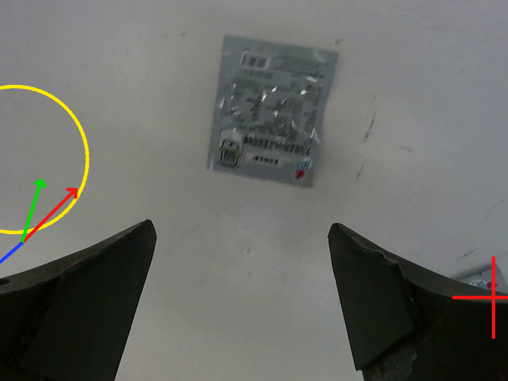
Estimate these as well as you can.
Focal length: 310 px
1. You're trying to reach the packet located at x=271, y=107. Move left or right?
right
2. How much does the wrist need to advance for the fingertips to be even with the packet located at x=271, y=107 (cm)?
12.7
